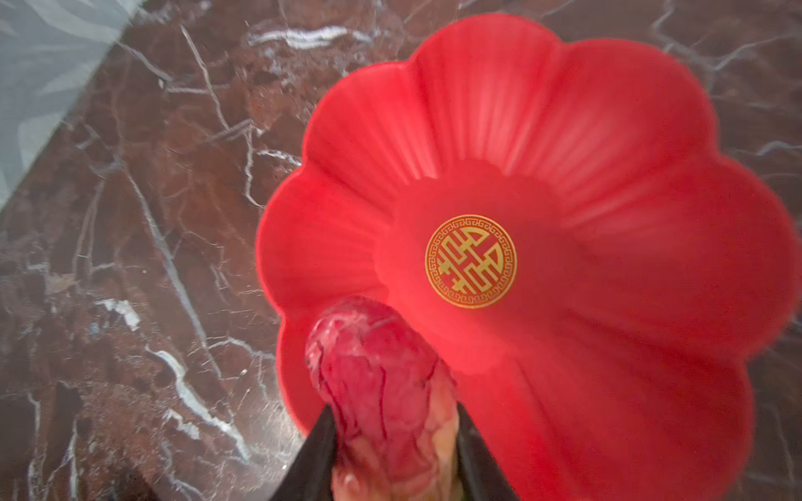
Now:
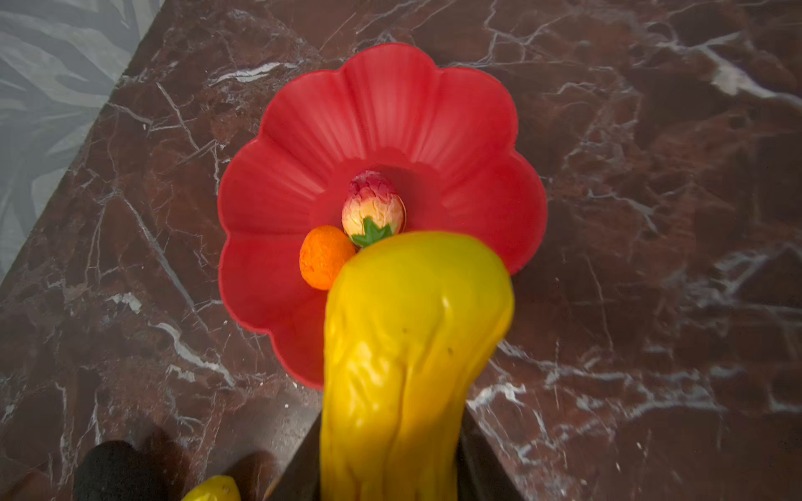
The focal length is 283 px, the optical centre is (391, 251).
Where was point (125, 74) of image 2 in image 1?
[143, 7]
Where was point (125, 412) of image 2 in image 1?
[108, 455]
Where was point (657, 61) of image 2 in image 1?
out of view
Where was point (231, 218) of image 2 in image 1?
[271, 255]
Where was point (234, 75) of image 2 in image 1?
[284, 36]
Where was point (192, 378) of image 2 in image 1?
[195, 435]
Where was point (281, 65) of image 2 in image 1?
[348, 34]
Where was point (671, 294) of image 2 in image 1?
out of view
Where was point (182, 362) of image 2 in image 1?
[184, 410]
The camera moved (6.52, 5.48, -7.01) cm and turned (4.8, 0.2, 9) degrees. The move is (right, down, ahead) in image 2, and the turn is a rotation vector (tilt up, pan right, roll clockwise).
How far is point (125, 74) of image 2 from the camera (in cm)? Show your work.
Match in image 1: (143, 7)
Lens distortion: small, but non-square pixels can throw off triangulation
Depth by eye ≈ 40.4 cm
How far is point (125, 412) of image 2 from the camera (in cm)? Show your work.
Match in image 1: (108, 455)
Lens distortion: small, but non-square pixels can throw off triangulation
Depth by eye ≈ 28.1 cm
